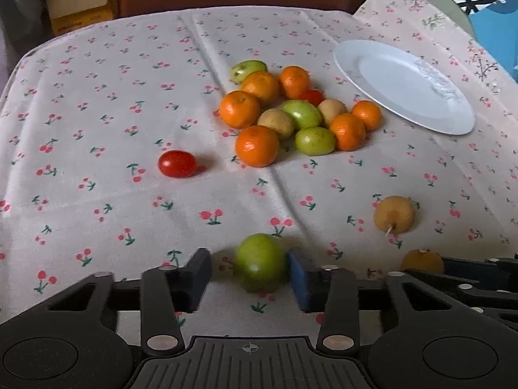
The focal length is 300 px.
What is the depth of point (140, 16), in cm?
37.2
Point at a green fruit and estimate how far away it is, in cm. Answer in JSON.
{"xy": [261, 263], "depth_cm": 14.8}
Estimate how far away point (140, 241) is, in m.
0.17
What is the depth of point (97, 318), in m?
0.07
